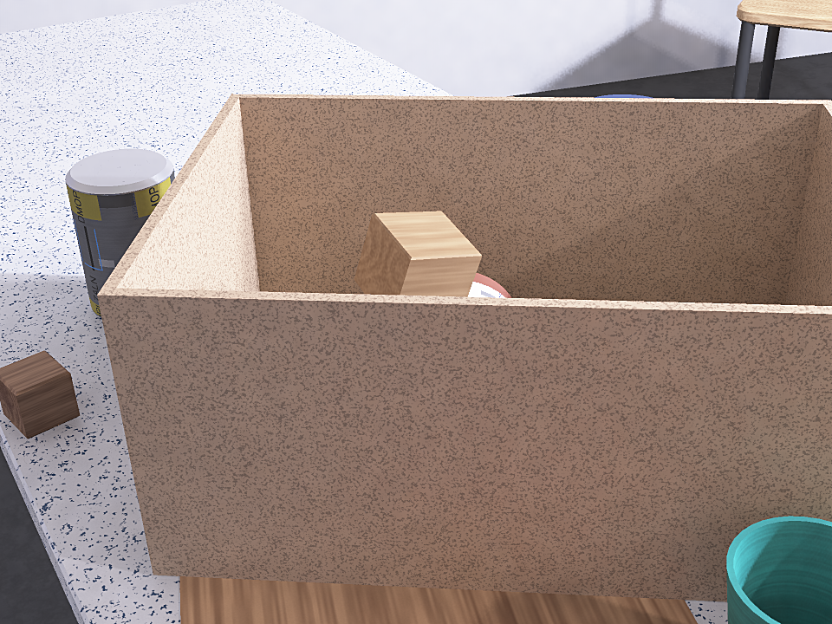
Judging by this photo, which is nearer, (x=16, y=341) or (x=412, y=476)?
(x=412, y=476)

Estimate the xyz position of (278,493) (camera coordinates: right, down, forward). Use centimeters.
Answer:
(-6.7, 8.9, 51.9)

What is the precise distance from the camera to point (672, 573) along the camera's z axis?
52.6 cm

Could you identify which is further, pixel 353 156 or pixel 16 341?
pixel 16 341

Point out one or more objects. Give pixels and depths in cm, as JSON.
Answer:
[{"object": "block", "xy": [416, 256], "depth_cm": 55.9}]

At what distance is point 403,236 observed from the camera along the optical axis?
0.573m

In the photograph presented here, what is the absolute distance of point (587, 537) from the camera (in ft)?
1.700

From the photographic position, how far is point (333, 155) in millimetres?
699

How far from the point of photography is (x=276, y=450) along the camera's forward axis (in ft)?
1.658

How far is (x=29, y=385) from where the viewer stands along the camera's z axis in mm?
646

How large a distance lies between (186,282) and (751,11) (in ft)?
6.101

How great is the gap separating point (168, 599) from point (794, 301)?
441mm

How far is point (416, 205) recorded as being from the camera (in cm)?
71.3

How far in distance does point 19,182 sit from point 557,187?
1.814 feet

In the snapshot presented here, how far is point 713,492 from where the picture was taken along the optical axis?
19.59 inches

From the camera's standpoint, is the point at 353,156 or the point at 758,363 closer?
the point at 758,363

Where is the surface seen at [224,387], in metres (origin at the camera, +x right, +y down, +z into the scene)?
(-0.088, 0.035, 0.489)

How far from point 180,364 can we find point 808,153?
16.61 inches
